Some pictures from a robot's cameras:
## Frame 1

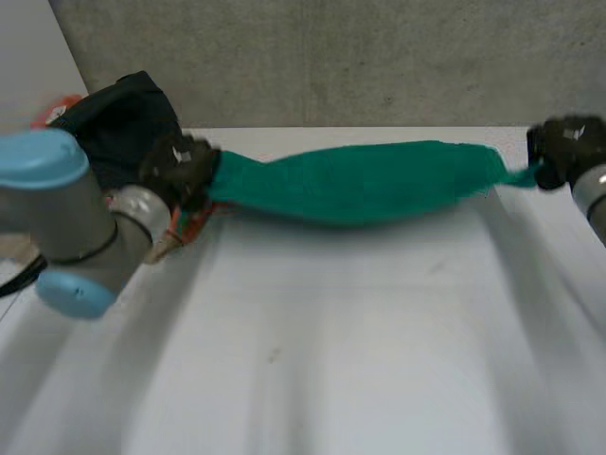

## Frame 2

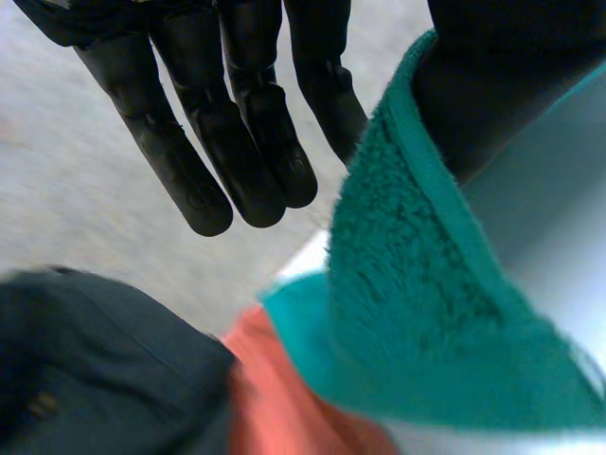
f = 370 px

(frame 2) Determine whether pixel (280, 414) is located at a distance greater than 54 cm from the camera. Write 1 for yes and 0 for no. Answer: 0
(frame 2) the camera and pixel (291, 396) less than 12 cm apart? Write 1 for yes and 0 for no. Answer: 0
